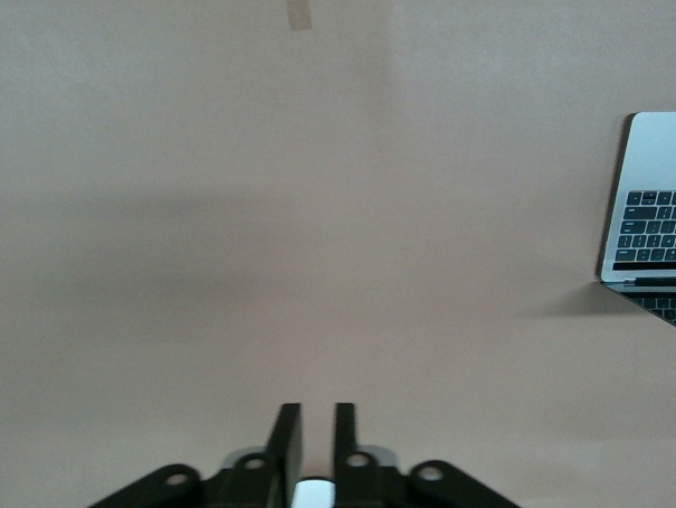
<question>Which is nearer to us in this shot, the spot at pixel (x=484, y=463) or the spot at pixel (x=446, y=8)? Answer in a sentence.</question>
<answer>The spot at pixel (x=446, y=8) is nearer the lens.</answer>
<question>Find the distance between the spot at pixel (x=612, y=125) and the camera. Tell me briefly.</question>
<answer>Somewhere near 19.7 in.</answer>
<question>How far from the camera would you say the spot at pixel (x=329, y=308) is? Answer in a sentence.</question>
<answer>The depth is 22.4 in.</answer>
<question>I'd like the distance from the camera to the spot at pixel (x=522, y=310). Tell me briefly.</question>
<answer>Maybe 22.5 in.</answer>
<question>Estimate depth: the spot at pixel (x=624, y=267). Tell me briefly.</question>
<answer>Around 21.6 in.</answer>
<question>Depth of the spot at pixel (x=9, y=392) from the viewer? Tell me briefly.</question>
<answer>Roughly 23.9 in from the viewpoint.</answer>
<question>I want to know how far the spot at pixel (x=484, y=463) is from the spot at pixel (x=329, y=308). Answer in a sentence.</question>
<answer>They're about 13.9 in apart.</answer>
